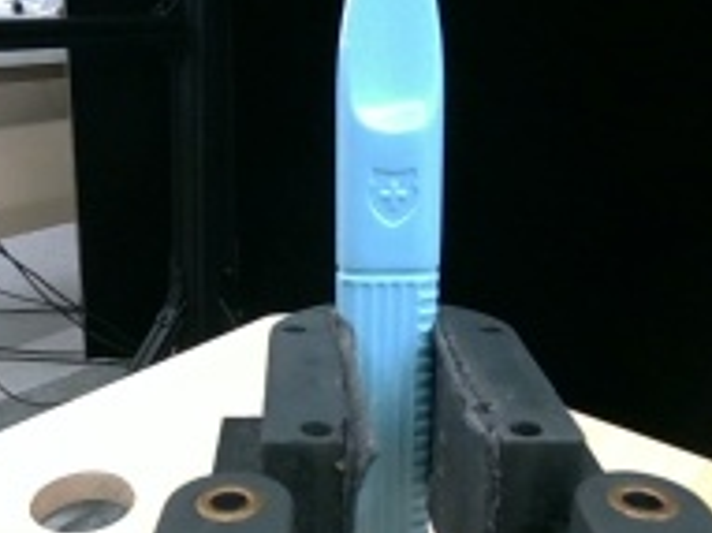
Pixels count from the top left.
1. whats closer to the camera point (423, 210) or point (54, 95)
point (423, 210)
2. whats closer to the camera point (471, 486) or point (195, 132)
point (471, 486)
3. Point (452, 419) is how far from the camera, in millimeters? A rough figure will do.
89 millimeters
4. How far does point (486, 341) lie from the point of view of this shot, in millimeters? A rough figure will do.
97 millimeters
5. For this image, determine the depth of point (389, 180). Answer in millimeters. A rough figure will do.
96 millimeters
6. how far between point (54, 95) and point (486, 341)
Answer in millimeters. A rough figure will do.
1662 millimeters
